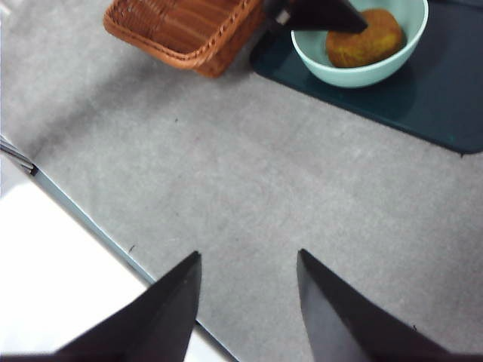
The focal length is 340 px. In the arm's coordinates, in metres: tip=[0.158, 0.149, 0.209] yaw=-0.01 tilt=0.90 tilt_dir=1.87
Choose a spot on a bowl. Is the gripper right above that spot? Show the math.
Bowl: pixel (362, 74)
Where the gripper would land: (327, 314)
Offset right in the image: about 0.057 m
Offset up in the image: about 0.190 m
Image right, in the arm's axes = (cos(yaw), sin(yaw)) = (cos(-0.01), sin(-0.01)) = (1.000, -0.010)
Image up, in the arm's axes = (-sin(yaw), cos(yaw)) = (0.010, 1.000)
Move = offset right * image right + offset up * image up = 0.057 * (1.000, -0.010) + 0.190 * (0.010, 1.000) = (0.059, 0.189) m
Goal = tip + move = (0.158, 0.149) + (0.059, 0.189) = (0.217, 0.338) m
Length of the move = sqrt(0.059^2 + 0.189^2) = 0.198 m
Lined up (within 0.02 m)? 0.198 >= 0.02, so no
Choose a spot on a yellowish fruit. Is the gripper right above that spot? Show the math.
Yellowish fruit: pixel (366, 39)
Where the gripper would land: (327, 314)
Offset right in the image: about 0.066 m
Offset up in the image: about 0.232 m
Image right, in the arm's axes = (cos(yaw), sin(yaw)) = (cos(-0.01), sin(-0.01)) = (1.000, -0.010)
Image up, in the arm's axes = (-sin(yaw), cos(yaw)) = (0.010, 1.000)
Move = offset right * image right + offset up * image up = 0.066 * (1.000, -0.010) + 0.232 * (0.010, 1.000) = (0.068, 0.231) m
Goal = tip + move = (0.158, 0.149) + (0.068, 0.231) = (0.226, 0.380) m
Length of the move = sqrt(0.068^2 + 0.231^2) = 0.241 m
Lined up (within 0.02 m)? 0.241 >= 0.02, so no
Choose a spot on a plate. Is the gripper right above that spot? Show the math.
Plate: pixel (430, 99)
Where the gripper would land: (327, 314)
Offset right in the image: about 0.114 m
Offset up in the image: about 0.185 m
Image right, in the arm's axes = (cos(yaw), sin(yaw)) = (cos(-0.01), sin(-0.01)) = (1.000, -0.010)
Image up, in the arm's axes = (-sin(yaw), cos(yaw)) = (0.010, 1.000)
Move = offset right * image right + offset up * image up = 0.114 * (1.000, -0.010) + 0.185 * (0.010, 1.000) = (0.116, 0.184) m
Goal = tip + move = (0.158, 0.149) + (0.116, 0.184) = (0.274, 0.333) m
Length of the move = sqrt(0.116^2 + 0.184^2) = 0.218 m
Lined up (within 0.02 m)? 0.218 >= 0.02, so no
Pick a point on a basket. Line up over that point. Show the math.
Basket: pixel (185, 31)
Where the gripper would land: (327, 314)
Offset right in the image: about -0.149 m
Offset up in the image: about 0.353 m
Image right, in the arm's axes = (cos(yaw), sin(yaw)) = (cos(-0.01), sin(-0.01)) = (1.000, -0.010)
Image up, in the arm's axes = (-sin(yaw), cos(yaw)) = (0.010, 1.000)
Move = offset right * image right + offset up * image up = -0.149 * (1.000, -0.010) + 0.353 * (0.010, 1.000) = (-0.145, 0.354) m
Goal = tip + move = (0.158, 0.149) + (-0.145, 0.354) = (0.013, 0.503) m
Length of the move = sqrt((-0.145)^2 + 0.354^2) = 0.383 m
Lined up to begin with (within 0.02 m)? 0.383 >= 0.02, so no
